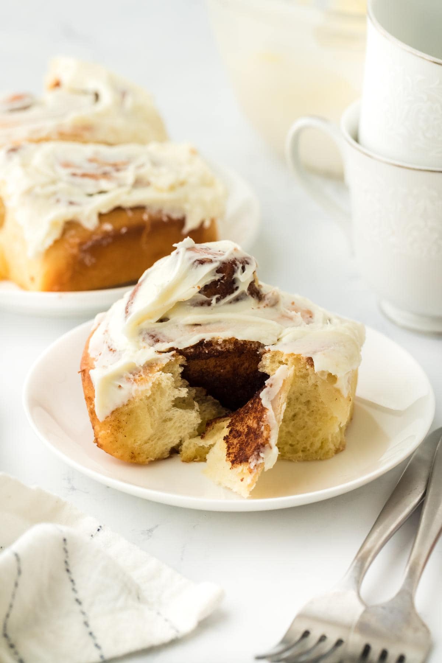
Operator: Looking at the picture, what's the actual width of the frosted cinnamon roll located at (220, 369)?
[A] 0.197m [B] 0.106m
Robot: [B] 0.106m
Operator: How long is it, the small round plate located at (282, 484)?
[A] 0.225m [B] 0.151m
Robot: [B] 0.151m
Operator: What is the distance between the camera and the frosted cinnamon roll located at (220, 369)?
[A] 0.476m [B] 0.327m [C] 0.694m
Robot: [A] 0.476m
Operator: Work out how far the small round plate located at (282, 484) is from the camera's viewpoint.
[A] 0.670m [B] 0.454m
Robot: [B] 0.454m
